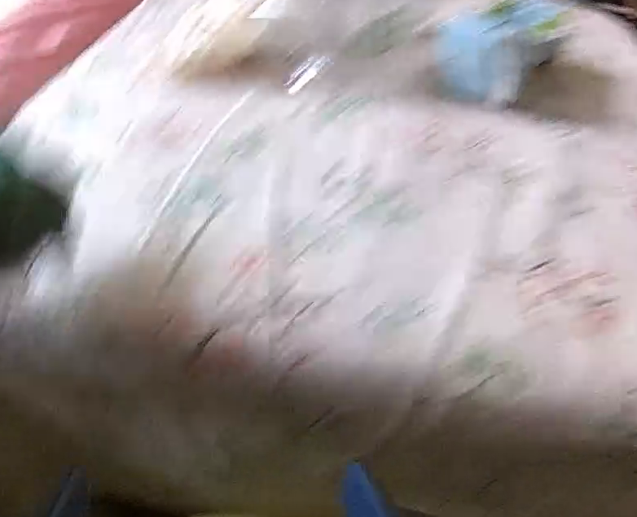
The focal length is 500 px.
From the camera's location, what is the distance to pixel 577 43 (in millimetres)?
369

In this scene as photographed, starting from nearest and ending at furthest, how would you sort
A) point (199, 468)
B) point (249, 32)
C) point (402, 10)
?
1. point (199, 468)
2. point (249, 32)
3. point (402, 10)

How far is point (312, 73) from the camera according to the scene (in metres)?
0.312

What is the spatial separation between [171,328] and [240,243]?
0.046 metres

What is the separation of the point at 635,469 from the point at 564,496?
2.7cm

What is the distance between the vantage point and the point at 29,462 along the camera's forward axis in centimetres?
28.5

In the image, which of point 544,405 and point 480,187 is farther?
point 480,187

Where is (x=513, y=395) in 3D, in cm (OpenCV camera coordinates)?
(6.1, 3.8, 14.1)

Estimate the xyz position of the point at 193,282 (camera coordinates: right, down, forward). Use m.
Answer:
(-0.045, 0.008, 0.179)

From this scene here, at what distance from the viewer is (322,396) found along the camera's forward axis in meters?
0.147

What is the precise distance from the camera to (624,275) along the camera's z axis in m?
0.176

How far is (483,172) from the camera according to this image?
0.227 m

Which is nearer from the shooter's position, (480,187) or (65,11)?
(480,187)

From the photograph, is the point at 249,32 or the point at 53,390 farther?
the point at 249,32

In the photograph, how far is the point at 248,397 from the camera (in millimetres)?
152

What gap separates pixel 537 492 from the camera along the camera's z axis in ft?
0.459

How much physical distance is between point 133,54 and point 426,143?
0.845 ft

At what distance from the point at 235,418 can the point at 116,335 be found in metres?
0.051

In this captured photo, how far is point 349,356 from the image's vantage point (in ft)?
0.502

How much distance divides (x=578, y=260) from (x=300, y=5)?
35.0cm

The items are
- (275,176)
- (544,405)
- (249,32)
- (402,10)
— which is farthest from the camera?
(402,10)

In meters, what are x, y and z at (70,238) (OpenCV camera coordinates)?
(-0.108, -0.011, 0.202)

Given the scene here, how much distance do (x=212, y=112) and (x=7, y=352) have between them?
6.91 inches
